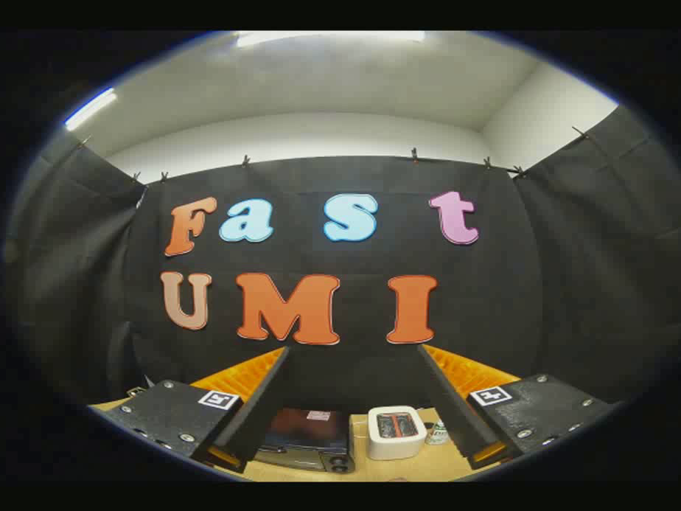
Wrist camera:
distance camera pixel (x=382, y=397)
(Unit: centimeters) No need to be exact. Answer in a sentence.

Its depth is about 66 cm.

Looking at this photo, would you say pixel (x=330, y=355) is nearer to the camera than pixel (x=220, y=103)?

Yes.

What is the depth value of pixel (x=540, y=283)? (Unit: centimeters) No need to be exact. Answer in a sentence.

That's 71 cm.

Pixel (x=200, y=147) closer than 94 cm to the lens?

No.

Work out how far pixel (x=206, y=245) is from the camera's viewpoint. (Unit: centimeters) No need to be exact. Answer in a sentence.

It's 80 cm away.

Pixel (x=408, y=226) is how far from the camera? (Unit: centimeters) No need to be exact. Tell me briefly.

Somewhere near 78 cm.

